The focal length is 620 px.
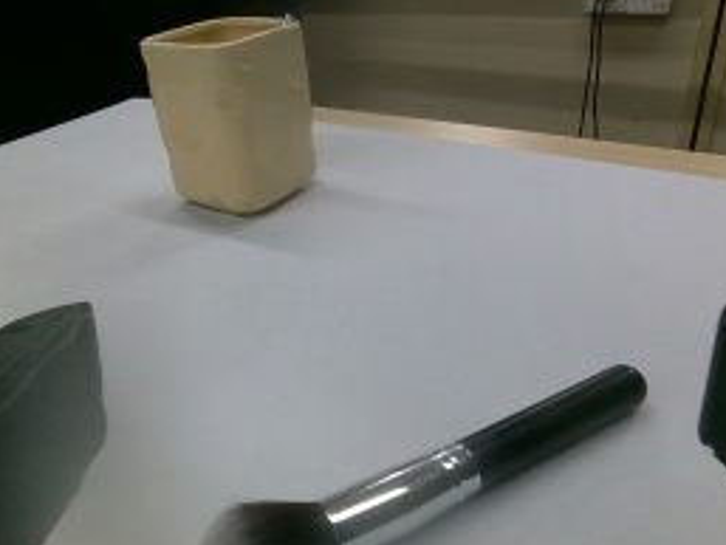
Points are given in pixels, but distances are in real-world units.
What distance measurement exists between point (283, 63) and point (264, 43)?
0.064 ft

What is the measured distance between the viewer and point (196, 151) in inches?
15.03

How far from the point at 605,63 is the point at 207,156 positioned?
4.109 feet

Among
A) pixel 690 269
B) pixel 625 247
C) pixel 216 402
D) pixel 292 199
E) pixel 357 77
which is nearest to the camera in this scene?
pixel 216 402

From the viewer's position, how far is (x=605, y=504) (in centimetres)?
19.4

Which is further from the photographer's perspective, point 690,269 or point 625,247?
point 625,247

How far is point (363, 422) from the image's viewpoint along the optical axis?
0.232 metres

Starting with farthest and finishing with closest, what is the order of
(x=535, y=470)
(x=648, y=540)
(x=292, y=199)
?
1. (x=292, y=199)
2. (x=535, y=470)
3. (x=648, y=540)

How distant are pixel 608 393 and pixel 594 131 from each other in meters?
1.379

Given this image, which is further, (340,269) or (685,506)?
(340,269)

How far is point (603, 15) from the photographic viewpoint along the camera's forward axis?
1.342 m

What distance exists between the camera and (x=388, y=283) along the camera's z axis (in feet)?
1.032

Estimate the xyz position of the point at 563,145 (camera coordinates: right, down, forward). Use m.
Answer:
(0.168, -0.107, 0.523)

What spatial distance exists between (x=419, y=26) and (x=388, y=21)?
0.089 meters

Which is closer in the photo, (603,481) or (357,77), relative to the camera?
(603,481)

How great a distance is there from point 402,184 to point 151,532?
0.284m

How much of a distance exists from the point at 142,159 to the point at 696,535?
1.537ft

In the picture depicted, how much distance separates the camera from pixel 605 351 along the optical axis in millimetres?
257

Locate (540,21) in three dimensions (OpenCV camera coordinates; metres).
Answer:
(0.403, -0.571, 1.412)

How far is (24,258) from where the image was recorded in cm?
37.0

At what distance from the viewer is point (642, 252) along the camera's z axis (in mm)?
323

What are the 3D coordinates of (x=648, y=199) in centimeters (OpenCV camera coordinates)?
(17.1, -4.4, 37.5)

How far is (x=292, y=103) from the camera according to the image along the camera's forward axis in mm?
388
